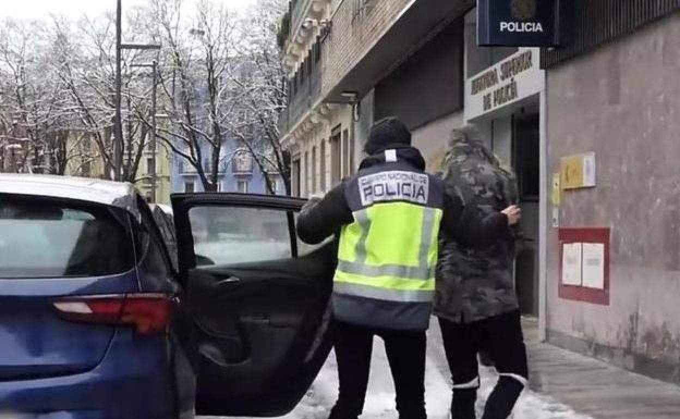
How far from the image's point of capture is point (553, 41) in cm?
1042

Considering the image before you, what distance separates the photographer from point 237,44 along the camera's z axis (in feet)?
164

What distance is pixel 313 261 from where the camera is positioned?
607 centimetres

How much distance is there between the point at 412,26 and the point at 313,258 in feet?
33.0

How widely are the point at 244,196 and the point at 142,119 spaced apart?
45.2 meters

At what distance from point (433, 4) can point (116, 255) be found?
33.8 ft

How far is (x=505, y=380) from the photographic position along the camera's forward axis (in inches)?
225

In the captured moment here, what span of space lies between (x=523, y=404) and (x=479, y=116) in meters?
7.05

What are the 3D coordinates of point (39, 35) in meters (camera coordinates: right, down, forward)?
(-14.26, -8.26, 52.62)

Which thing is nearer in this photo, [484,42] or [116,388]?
[116,388]

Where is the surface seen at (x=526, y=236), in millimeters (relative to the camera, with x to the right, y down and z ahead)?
(2219, 321, 13188)

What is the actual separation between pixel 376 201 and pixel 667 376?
428cm

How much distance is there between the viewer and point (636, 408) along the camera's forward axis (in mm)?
7449

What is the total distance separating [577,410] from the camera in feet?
24.2

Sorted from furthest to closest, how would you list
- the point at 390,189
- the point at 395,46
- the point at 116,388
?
the point at 395,46 → the point at 390,189 → the point at 116,388

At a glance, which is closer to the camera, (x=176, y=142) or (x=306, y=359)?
(x=306, y=359)

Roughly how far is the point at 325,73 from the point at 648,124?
15950mm

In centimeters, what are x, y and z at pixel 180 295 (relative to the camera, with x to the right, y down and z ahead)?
(-69, 37, 479)

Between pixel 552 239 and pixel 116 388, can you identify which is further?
pixel 552 239

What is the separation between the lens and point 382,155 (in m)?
5.01

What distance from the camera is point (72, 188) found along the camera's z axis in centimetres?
452

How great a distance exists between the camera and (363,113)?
23.6 metres

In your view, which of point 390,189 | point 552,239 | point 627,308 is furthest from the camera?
point 552,239
